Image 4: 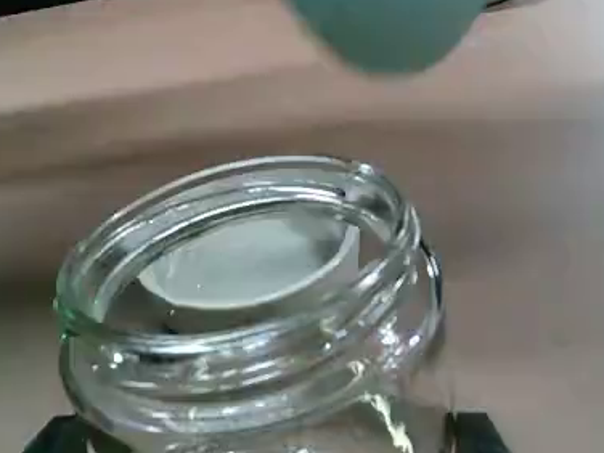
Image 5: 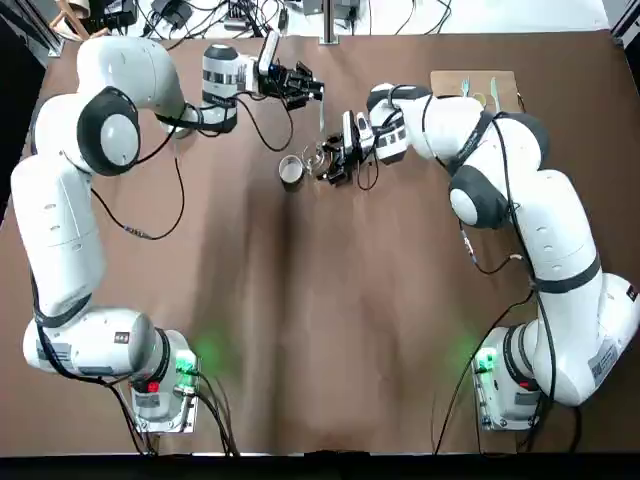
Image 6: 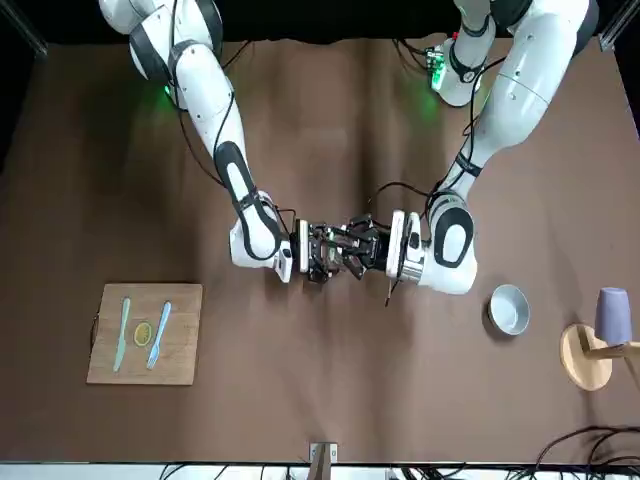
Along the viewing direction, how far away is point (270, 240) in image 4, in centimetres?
15.2cm.

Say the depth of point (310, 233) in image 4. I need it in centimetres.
15.0cm.

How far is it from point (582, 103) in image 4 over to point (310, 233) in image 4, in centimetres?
24.7cm.

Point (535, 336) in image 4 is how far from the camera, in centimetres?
18.7cm.

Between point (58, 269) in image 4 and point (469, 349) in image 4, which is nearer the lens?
Point (469, 349) in image 4.

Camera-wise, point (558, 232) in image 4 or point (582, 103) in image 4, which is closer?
Point (558, 232) in image 4.

